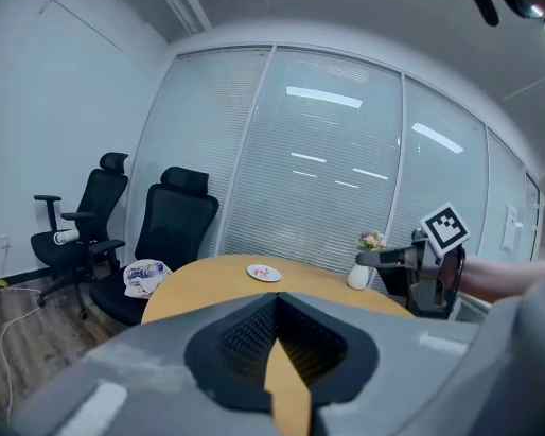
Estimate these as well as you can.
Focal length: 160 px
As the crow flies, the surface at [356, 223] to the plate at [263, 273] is 26.7 inches.
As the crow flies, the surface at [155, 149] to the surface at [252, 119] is 36.6 inches.
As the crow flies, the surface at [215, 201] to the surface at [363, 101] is 49.8 inches.
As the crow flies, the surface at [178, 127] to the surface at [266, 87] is 31.3 inches.
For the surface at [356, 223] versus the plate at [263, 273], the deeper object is the surface at [356, 223].
